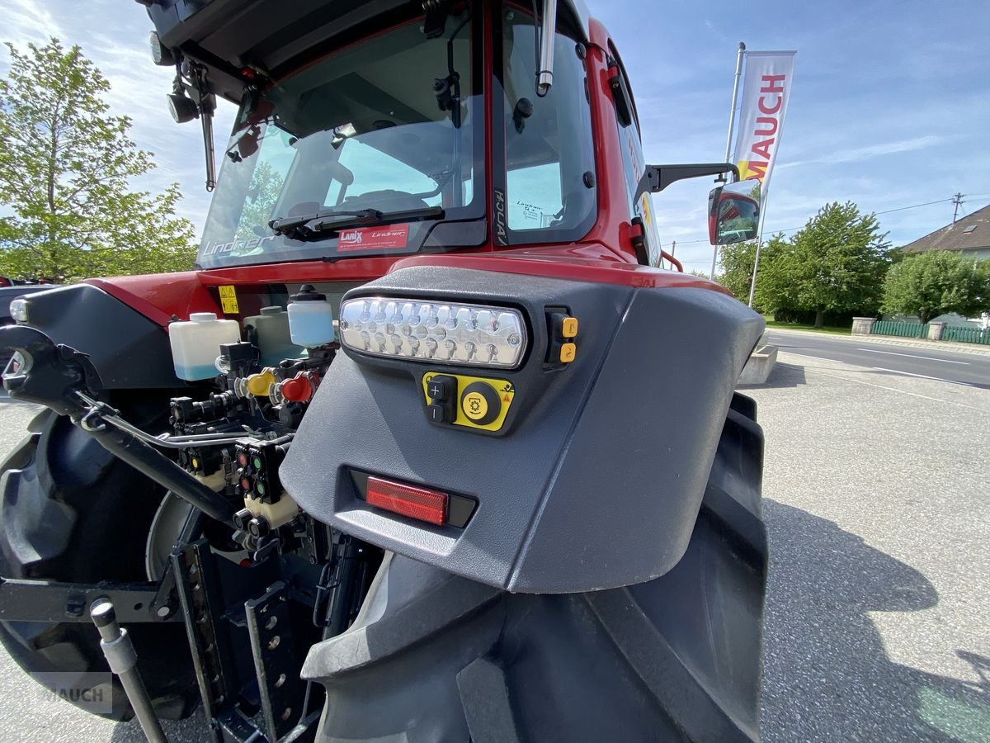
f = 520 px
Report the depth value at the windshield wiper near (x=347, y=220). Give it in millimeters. 1378
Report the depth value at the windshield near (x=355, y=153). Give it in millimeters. 1568
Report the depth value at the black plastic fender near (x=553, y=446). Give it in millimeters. 788
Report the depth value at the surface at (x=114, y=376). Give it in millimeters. 1401
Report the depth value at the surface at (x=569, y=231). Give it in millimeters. 1276
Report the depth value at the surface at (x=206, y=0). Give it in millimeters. 1316
